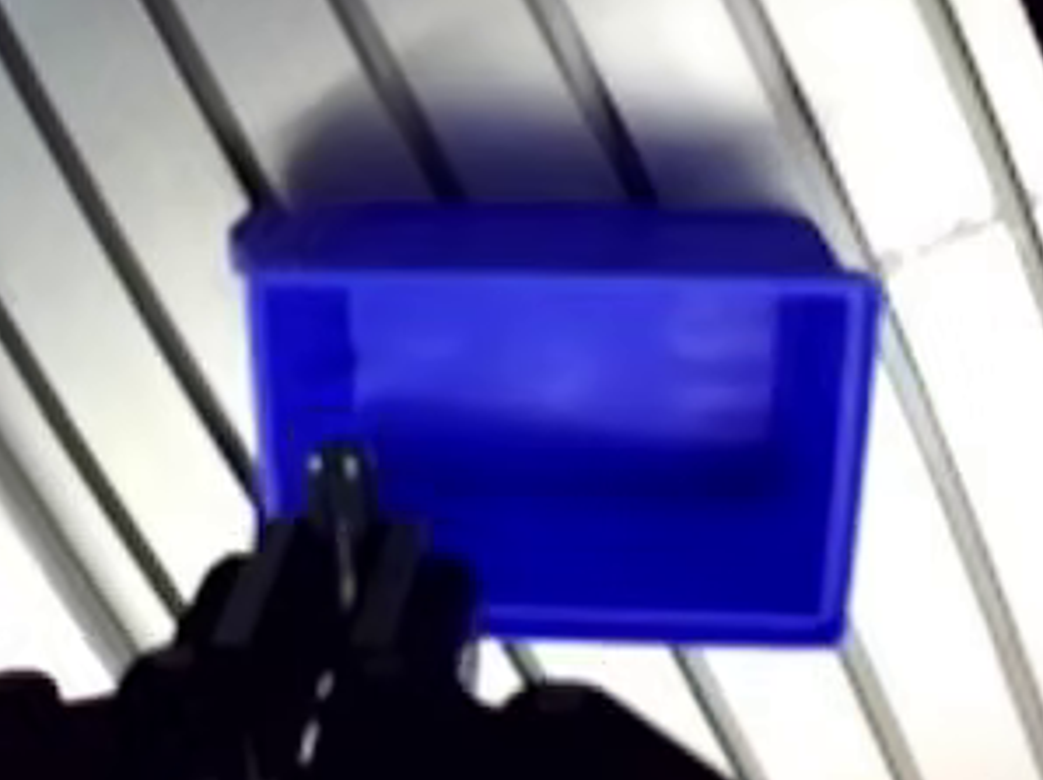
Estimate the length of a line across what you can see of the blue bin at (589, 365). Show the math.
True size: about 16.5 cm
Edges: (260, 410), (862, 434)
Size in the image = sqrt((862 - 260)^2 + (434 - 410)^2) = 602 px
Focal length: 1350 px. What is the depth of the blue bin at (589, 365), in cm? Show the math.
Depth = focal length * true size / size in the image = 1350 * 16.5 / 602 = 37.0 cm
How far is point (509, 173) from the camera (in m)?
0.380
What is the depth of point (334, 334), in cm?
39.1
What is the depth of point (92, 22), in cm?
36.4
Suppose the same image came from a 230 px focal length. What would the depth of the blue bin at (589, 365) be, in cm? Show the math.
Depth = focal length * true size / size in the image = 230 * 16.5 / 602 = 6.3 cm
